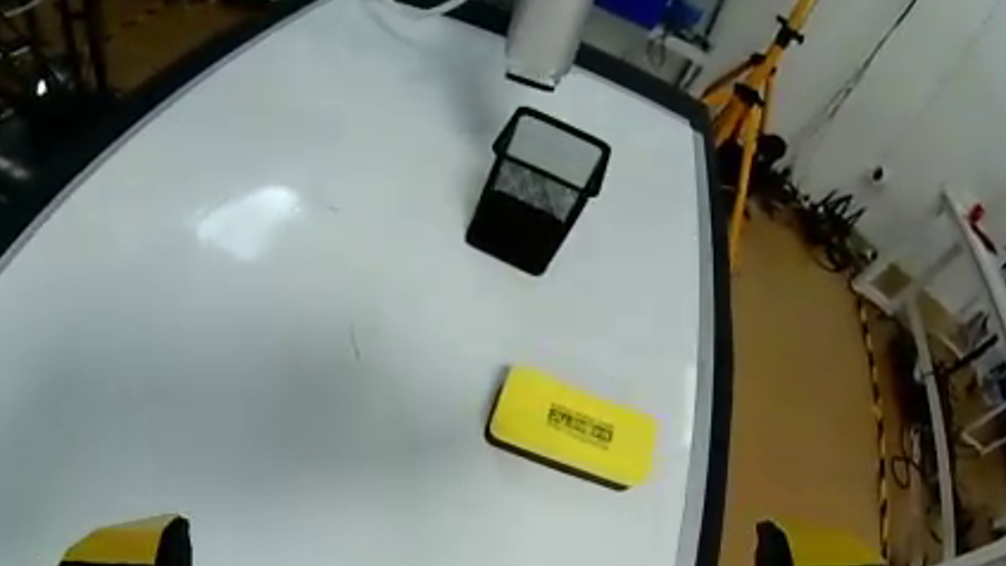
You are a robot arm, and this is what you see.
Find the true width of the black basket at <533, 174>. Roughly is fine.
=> Close to 69 millimeters.
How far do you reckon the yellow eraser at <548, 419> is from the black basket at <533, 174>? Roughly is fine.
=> Around 161 millimeters, point to point.
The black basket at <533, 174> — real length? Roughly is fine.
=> It comes to about 118 millimeters.
